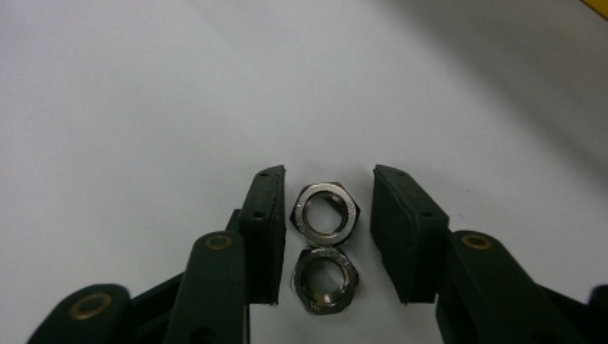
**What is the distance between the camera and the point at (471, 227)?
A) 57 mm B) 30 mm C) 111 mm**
C

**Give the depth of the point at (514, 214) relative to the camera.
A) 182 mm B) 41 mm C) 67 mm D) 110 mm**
D

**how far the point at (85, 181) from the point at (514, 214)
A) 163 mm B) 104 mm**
A

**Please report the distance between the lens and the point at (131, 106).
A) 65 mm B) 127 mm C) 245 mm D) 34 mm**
B

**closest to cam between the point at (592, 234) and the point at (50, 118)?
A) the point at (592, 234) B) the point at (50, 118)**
A

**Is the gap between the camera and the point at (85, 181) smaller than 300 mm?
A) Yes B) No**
A

